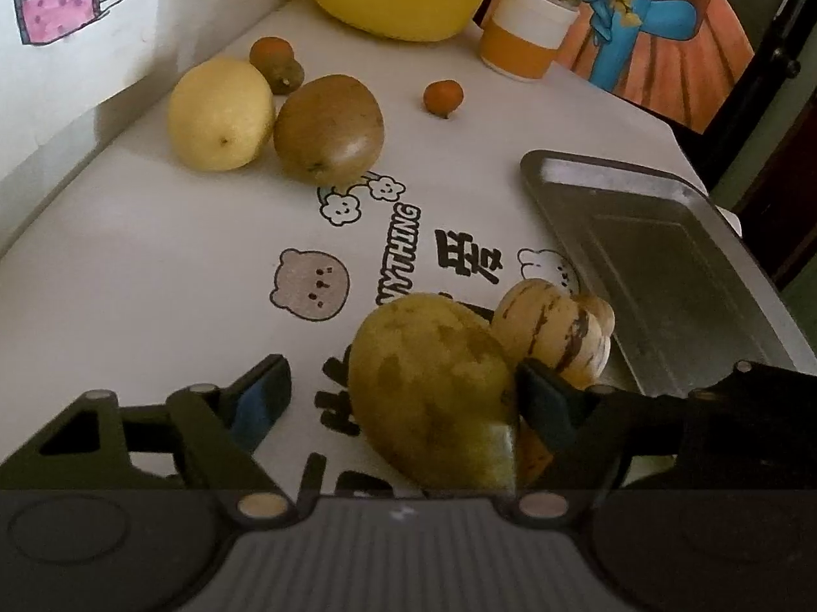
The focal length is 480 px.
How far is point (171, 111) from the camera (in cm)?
19.8
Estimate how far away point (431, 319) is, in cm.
13.7
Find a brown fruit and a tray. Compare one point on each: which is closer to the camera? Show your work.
Brown fruit: pixel (329, 131), depth ≈ 21.5 cm
Tray: pixel (694, 303), depth ≈ 27.6 cm
Depths: 21.5 < 27.6
Closer: brown fruit
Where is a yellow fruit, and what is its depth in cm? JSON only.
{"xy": [222, 105], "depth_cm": 19.8}
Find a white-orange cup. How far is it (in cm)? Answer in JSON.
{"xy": [526, 29], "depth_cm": 42.0}
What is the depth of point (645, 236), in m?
0.315
